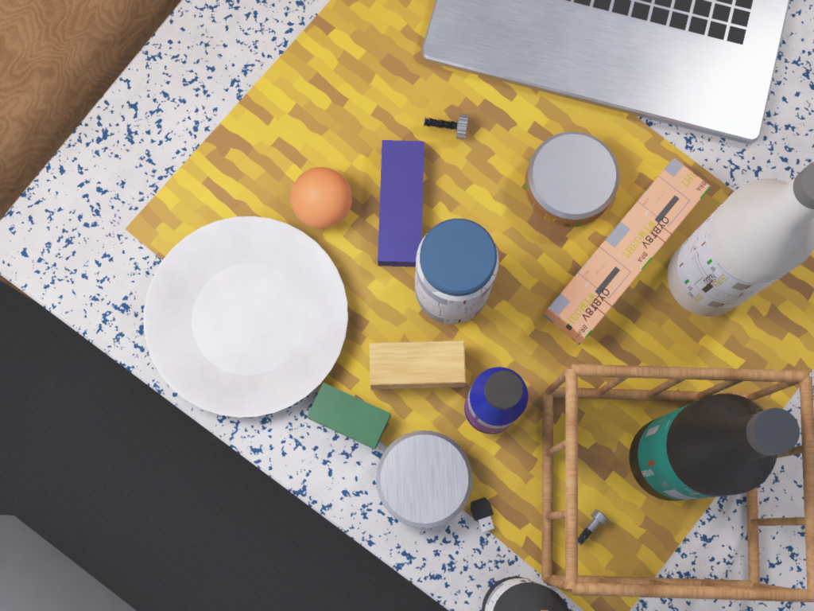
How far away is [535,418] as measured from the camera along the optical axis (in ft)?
3.445

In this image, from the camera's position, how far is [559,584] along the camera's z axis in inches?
36.04

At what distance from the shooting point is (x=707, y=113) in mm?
1094

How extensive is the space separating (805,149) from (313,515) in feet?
3.113

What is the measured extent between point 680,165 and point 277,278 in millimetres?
387

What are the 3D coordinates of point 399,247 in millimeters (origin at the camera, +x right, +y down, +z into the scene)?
(-7, -54, 1060)

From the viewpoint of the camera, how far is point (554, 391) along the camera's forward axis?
104.4cm

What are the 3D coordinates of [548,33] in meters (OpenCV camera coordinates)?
(0.137, -0.262, 1.109)

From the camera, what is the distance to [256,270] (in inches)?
42.18

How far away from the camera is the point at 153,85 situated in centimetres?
111.1

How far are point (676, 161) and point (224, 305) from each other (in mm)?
439

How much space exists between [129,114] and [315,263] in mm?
238

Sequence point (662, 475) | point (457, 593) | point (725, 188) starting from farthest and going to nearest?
point (725, 188), point (457, 593), point (662, 475)

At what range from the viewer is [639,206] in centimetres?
104.9

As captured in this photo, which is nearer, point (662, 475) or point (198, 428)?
point (662, 475)

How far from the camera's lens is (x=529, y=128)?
3.620ft

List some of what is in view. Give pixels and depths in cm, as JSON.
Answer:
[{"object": "bolt", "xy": [450, 125], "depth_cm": 108.8}, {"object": "block", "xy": [349, 415], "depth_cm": 102.8}]

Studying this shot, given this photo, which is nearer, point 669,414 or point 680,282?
point 669,414
